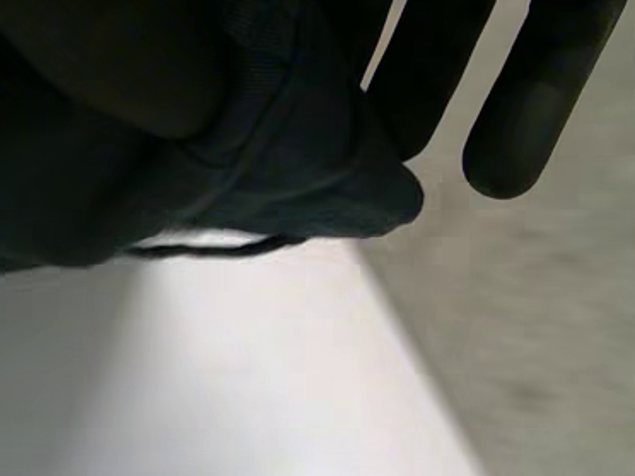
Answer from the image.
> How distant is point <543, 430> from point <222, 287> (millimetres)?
313 millimeters
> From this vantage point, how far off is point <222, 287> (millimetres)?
453 millimeters
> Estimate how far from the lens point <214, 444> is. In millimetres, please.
361 millimeters
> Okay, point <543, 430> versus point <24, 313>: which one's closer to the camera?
point <24, 313>
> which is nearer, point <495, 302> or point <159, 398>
point <159, 398>
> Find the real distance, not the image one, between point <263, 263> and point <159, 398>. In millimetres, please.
184 millimeters
